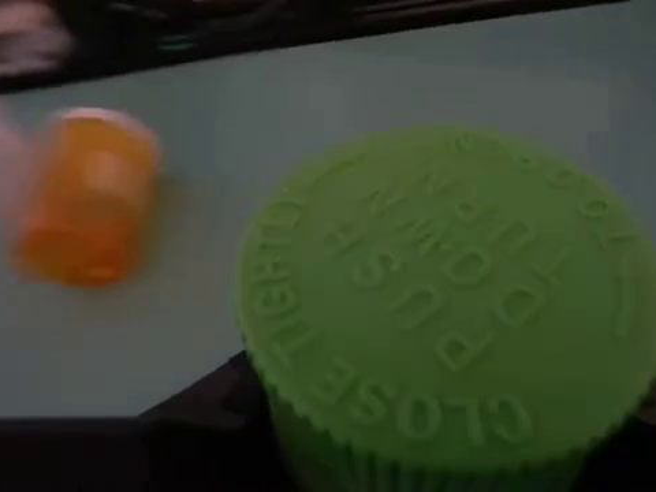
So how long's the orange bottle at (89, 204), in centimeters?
Around 7.9 centimeters.

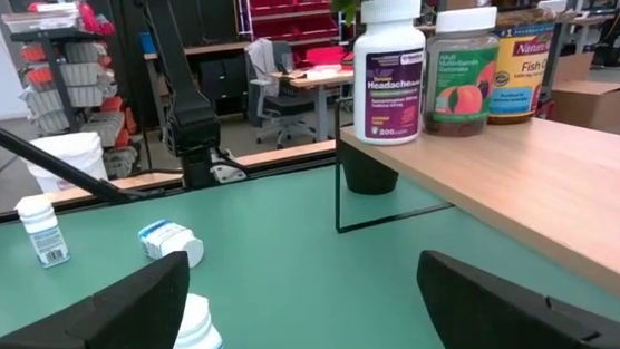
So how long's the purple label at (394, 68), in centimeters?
Around 7.7 centimeters.

